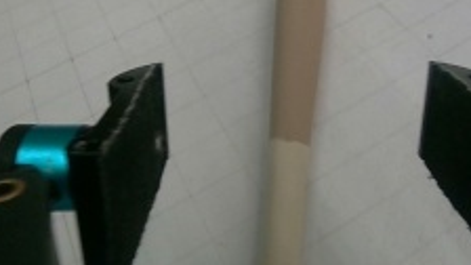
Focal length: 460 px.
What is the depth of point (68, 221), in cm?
17.9
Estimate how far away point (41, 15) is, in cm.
25.0
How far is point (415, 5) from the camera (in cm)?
21.3
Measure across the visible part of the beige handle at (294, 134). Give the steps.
Actual size ≈ 1.5 cm
Endpoints: (270, 133), (310, 136)
Size in the image = √((310 - 270)² + (136 - 133)²) = 40 px
